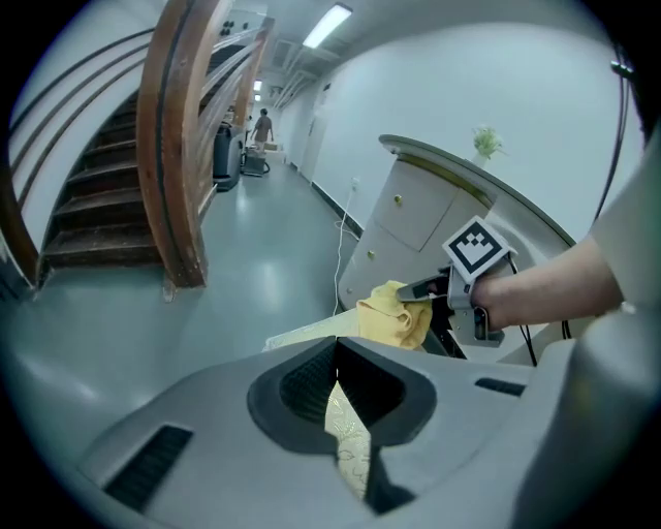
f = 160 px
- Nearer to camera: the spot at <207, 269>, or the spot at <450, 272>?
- the spot at <450, 272>
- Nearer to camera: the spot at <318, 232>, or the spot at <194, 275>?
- the spot at <194, 275>
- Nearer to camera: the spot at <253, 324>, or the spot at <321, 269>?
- the spot at <253, 324>
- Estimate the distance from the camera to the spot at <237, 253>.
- 0.856 m
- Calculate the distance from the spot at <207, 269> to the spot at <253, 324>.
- 0.394 m
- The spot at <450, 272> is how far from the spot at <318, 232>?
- 1.247 m
